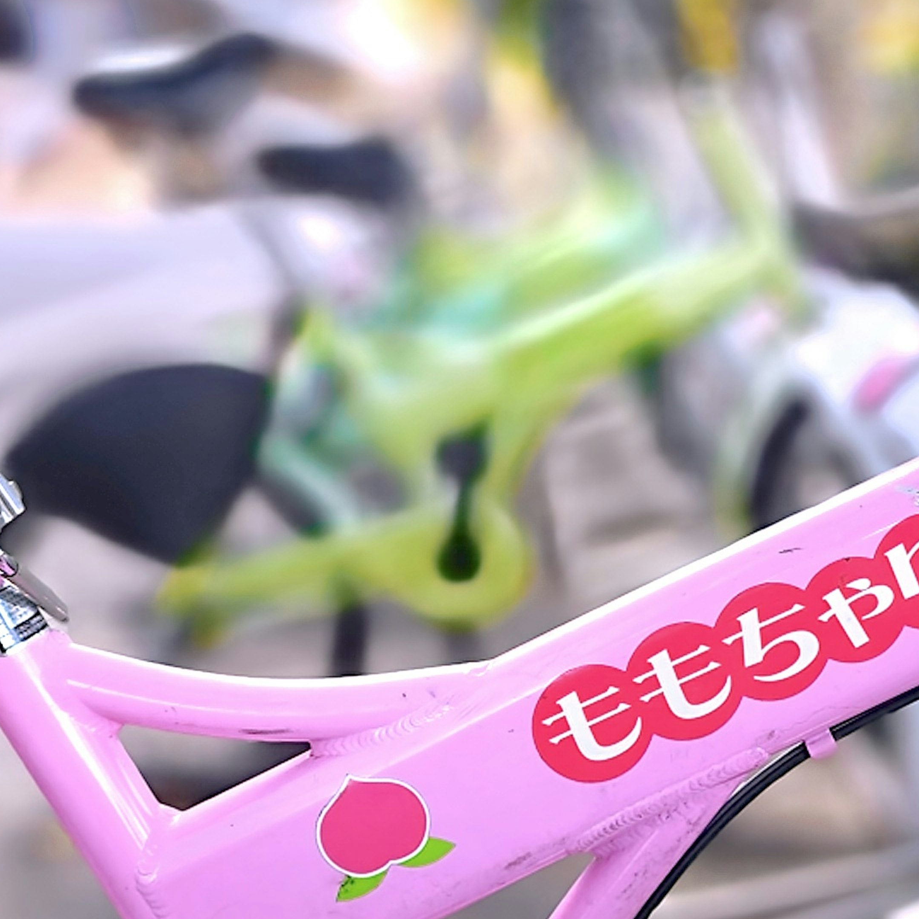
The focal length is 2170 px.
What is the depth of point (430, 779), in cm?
153.2
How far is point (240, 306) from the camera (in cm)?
290.2
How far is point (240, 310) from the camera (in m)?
2.902
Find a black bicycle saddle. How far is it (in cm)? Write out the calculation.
Location: (177, 83)
Edge pixels: (74, 103), (273, 55)
Apparent span = √((273 - 74)² + (103 - 55)²) = 205 px
Real span ≈ 24.0 cm
Depth = focal length · real span / apparent span = 2170 · 24.0 / 205 = 254.0 cm
